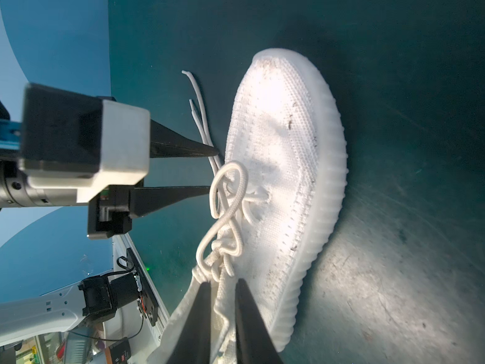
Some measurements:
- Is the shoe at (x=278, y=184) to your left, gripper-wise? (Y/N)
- N
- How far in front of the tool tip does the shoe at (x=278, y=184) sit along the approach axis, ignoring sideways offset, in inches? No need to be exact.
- 2 inches
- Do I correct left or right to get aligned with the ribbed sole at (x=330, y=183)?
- right
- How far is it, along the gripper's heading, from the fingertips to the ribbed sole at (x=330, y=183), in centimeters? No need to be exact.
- 5 centimeters
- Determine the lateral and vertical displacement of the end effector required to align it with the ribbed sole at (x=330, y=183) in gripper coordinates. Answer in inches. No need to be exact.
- 3 inches right and 1 inch up
